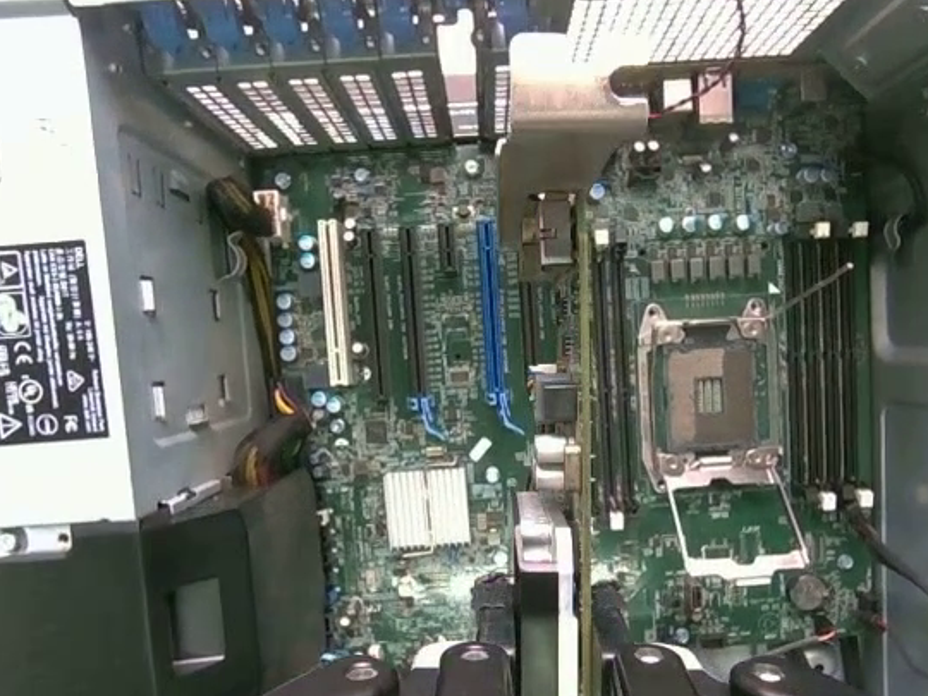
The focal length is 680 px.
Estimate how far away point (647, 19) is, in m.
0.27
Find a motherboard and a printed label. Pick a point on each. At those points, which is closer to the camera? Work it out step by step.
Motherboard: pixel (428, 360), depth: about 36.3 cm
Printed label: pixel (31, 366), depth: about 21.8 cm
Comparison: 21.8 < 36.3
Answer: printed label
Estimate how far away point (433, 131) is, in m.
0.33
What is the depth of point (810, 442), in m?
0.37
